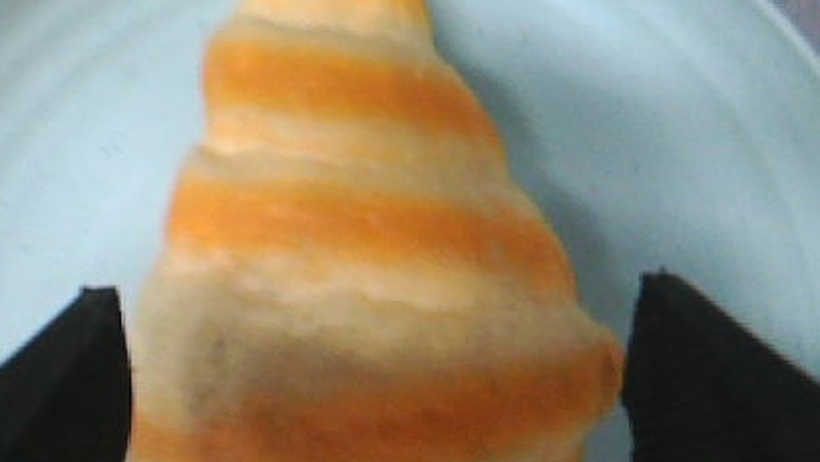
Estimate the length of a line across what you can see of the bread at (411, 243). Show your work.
Real size ≈ 6.4 cm
Edges: (164, 243), (560, 243)
Size in pixels = 560 - 164 = 396 px
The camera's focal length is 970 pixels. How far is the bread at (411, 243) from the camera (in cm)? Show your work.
Distance = focal length × real size / size in pixels = 970 × 6.4 / 396 = 15.7 cm
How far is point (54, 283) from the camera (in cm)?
17.8
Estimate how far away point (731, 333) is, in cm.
9.8
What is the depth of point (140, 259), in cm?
18.2
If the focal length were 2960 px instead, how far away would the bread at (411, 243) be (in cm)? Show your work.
Distance = focal length × real size / size in pixels = 2960 × 6.4 / 396 = 47.8 cm
